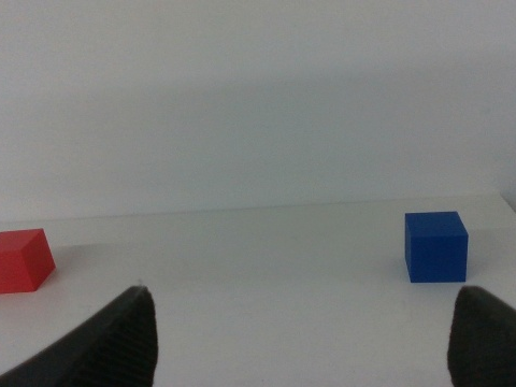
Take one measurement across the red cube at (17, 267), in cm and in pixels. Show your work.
Physical size ≈ 7.3 cm
Edges: (6, 231), (26, 293)
Size in the image = √((26 - 6)² + (293 - 231)²) = 65 px
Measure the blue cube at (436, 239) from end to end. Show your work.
Physical size ≈ 6.7 cm
Edges: (436, 212), (436, 282)
Size in the image = 282 - 212 = 70 px
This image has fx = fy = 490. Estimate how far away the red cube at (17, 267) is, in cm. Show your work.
Depth = focal length · physical size / size in the image = 490 · 7.3 / 65 = 55.0 cm
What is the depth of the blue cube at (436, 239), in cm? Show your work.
Depth = focal length · physical size / size in the image = 490 · 6.7 / 70 = 46.9 cm
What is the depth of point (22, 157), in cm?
67.9
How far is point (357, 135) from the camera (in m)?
0.621
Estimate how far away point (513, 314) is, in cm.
10.0
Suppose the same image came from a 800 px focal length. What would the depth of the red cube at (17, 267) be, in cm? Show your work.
Depth = focal length · physical size / size in the image = 800 · 7.3 / 65 = 89.8 cm
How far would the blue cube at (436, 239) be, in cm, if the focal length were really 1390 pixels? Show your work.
Depth = focal length · physical size / size in the image = 1390 · 6.7 / 70 = 133.0 cm
